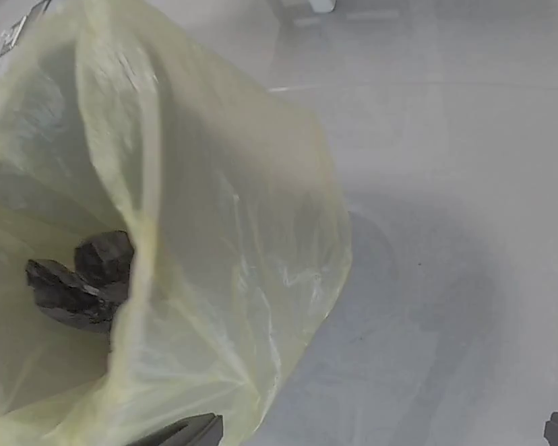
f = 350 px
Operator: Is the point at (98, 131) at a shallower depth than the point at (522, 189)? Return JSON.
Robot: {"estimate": true}
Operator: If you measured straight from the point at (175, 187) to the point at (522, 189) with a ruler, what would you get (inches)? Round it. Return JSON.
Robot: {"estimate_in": 11}
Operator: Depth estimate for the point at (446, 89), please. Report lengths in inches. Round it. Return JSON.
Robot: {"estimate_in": 12}
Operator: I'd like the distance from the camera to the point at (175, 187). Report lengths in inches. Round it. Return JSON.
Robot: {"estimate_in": 5}
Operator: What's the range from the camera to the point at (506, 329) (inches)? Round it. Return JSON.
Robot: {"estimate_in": 10}
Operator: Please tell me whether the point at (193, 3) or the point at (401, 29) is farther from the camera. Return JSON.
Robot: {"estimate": "point at (193, 3)"}
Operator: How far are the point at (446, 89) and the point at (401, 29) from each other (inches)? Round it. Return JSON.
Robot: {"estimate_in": 4}
